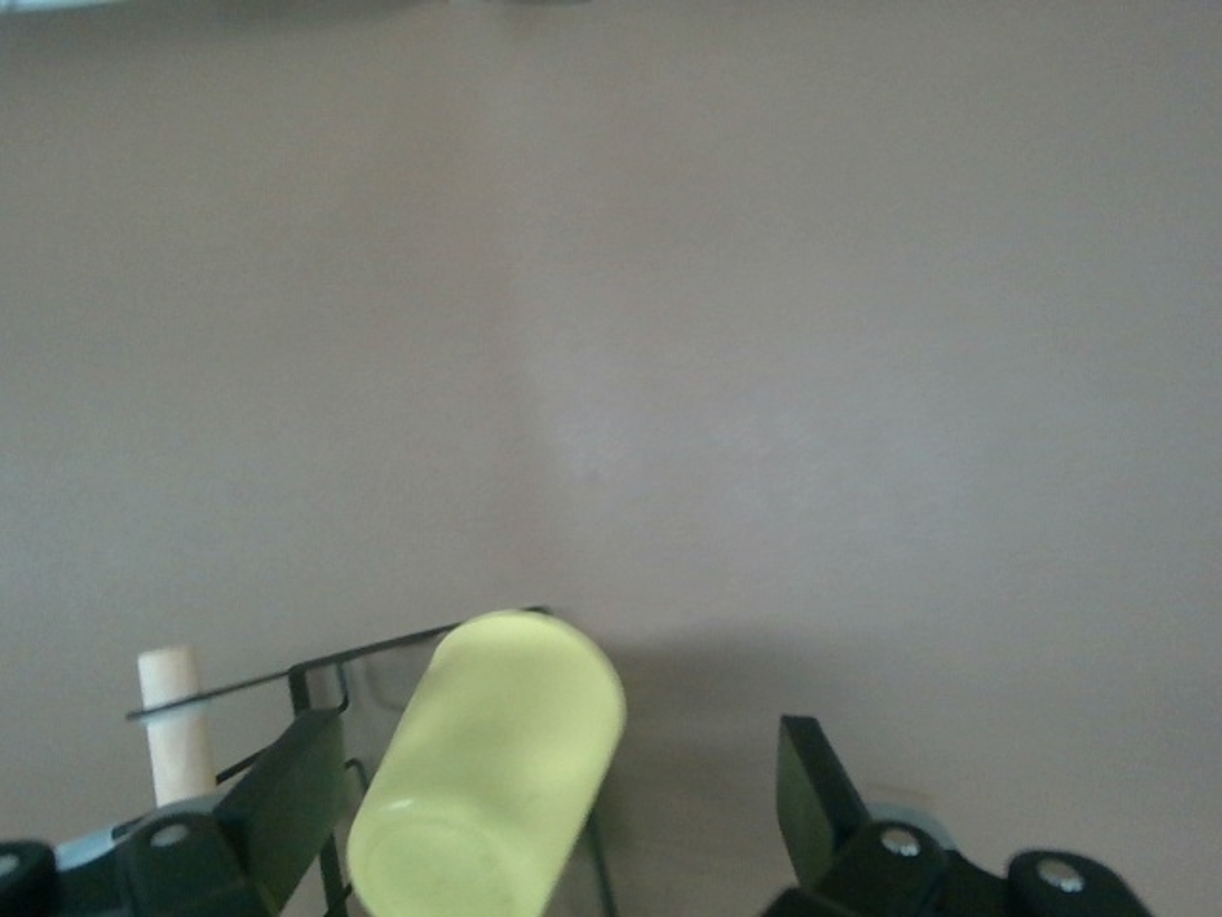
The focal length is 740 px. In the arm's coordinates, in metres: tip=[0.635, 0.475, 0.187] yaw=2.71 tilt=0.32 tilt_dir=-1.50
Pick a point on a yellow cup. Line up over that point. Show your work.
Yellow cup: pixel (493, 774)
Going straight down, the gripper lands at: (601, 698)
Error right in the picture ≈ -0.019 m
Error up in the picture ≈ -0.011 m
Picture right, in the arm's axes = (cos(yaw), sin(yaw)) = (cos(2.71), sin(2.71)) = (-0.908, 0.418)
Picture up, in the arm's axes = (-sin(yaw), cos(yaw)) = (-0.418, -0.908)
Move = error right · picture right + error up · picture up = -0.019 · (-0.908, 0.418) + (-0.011) · (-0.418, -0.908) = (0.022, 0.002) m
New position = tip + move = (0.635, 0.475) + (0.022, 0.002) = (0.657, 0.477) m
Distance to move = √(0.022² + 0.002²) = 0.022 m
Lined up already (within 0.02 m)? 0.022 ≥ 0.02, so no
